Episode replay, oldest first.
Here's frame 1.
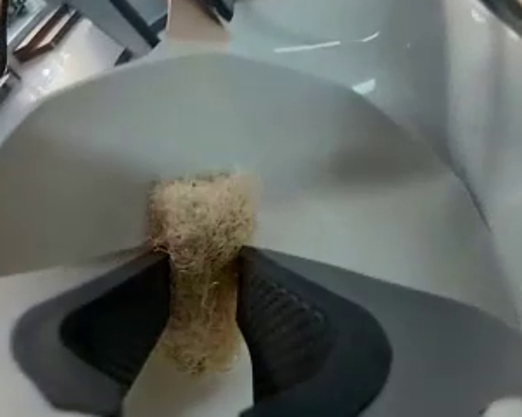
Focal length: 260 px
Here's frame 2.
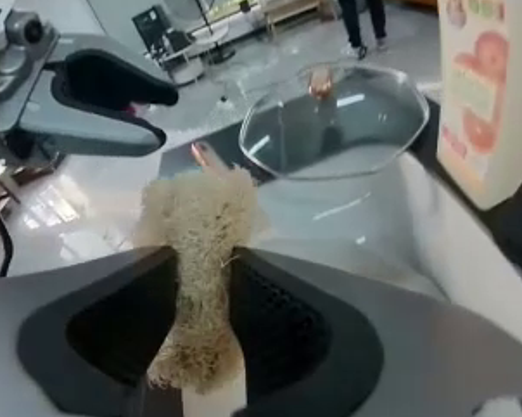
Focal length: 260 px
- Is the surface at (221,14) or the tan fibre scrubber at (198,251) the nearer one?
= tan fibre scrubber at (198,251)
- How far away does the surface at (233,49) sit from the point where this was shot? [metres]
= 3.033
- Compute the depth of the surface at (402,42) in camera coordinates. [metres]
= 1.929
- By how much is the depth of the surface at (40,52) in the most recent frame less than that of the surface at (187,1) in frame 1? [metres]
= 0.042
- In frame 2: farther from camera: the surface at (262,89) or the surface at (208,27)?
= surface at (208,27)
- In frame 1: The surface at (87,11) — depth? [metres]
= 0.109
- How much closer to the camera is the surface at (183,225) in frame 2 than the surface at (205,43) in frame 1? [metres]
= 0.053
